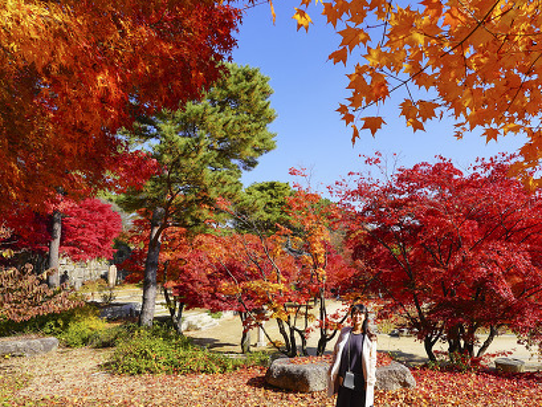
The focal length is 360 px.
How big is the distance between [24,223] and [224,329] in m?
9.92

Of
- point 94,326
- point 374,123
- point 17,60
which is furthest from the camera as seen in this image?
point 94,326

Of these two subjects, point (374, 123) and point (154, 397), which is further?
point (154, 397)

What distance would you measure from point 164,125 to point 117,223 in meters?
13.3

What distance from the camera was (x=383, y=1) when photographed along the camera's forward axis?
219 centimetres

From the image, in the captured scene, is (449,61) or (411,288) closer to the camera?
(449,61)

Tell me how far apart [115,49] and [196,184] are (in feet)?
27.8

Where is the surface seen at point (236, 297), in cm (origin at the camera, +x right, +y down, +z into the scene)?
(-104, 327, 1252)

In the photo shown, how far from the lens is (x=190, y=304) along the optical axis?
14.7m

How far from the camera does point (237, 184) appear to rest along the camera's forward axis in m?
13.1

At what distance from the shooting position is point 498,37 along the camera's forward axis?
2244mm

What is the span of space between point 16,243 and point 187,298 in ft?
24.3

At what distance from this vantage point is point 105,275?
3521 centimetres

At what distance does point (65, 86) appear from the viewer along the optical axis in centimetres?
410

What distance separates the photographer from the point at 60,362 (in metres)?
10.0

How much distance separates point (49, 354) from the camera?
11103 mm

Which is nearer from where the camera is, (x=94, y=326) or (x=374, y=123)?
(x=374, y=123)

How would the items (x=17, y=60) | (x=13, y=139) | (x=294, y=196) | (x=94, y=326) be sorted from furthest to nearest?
(x=94, y=326), (x=294, y=196), (x=13, y=139), (x=17, y=60)

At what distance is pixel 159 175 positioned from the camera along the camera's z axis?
41.5ft

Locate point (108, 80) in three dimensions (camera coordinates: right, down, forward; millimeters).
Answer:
(-1583, -1226, 4186)

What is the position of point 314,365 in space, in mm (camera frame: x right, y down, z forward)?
(869, 3099, 6597)

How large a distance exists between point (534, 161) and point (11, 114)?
4.92m

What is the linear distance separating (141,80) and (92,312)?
12709 millimetres
